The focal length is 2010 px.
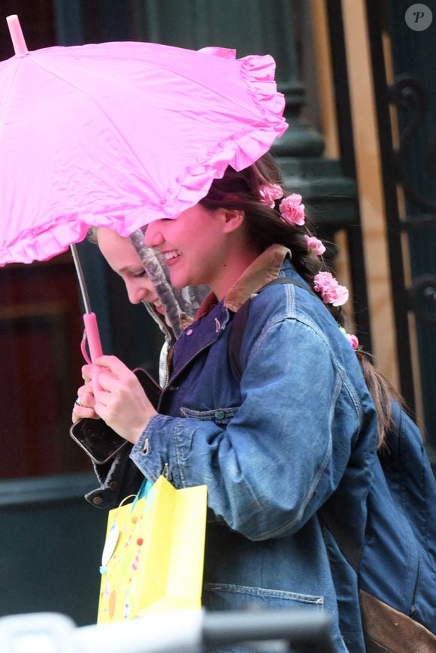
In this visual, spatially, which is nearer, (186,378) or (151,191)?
(151,191)

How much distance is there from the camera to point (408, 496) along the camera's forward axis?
4.60 metres

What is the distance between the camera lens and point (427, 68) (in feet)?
28.7

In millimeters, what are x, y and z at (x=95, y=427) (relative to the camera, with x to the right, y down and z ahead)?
(-291, 240, 4797)

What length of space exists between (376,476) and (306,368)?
1.91 ft

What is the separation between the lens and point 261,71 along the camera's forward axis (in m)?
4.63

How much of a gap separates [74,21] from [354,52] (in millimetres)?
1366

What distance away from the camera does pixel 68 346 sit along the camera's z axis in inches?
343

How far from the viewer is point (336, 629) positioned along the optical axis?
4062mm

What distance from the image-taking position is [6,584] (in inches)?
332

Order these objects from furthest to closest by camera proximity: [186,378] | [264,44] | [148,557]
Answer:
[264,44] → [186,378] → [148,557]

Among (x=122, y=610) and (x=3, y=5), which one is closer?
(x=122, y=610)

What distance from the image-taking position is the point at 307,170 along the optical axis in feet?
27.3

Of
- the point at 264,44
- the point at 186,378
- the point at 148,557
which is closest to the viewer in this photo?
the point at 148,557

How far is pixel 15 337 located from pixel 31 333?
0.25 feet

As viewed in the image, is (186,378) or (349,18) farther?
(349,18)

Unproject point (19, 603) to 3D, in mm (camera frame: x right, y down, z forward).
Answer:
(-835, 1161, 8445)

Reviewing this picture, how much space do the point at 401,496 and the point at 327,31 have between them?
4409 mm

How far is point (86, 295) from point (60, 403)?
3.96m

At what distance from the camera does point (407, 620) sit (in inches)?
169

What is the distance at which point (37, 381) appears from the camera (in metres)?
8.68

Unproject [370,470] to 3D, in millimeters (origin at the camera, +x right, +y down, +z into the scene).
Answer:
(318, 302, 4207)

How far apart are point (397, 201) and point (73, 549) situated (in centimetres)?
206
